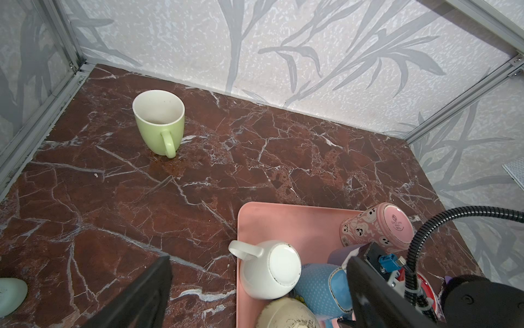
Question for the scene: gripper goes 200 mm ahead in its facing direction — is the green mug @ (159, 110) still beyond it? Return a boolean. True
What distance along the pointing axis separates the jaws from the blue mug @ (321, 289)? Approx. 103 mm.
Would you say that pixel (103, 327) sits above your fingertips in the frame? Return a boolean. False.
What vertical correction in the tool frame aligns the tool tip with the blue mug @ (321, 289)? You need 195 mm down.
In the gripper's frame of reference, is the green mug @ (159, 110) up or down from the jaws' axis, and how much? Shift 11 mm up to line up.
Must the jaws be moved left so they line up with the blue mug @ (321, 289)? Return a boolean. False
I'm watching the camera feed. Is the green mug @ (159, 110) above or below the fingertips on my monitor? The green mug @ (159, 110) appears above the fingertips in the photo.
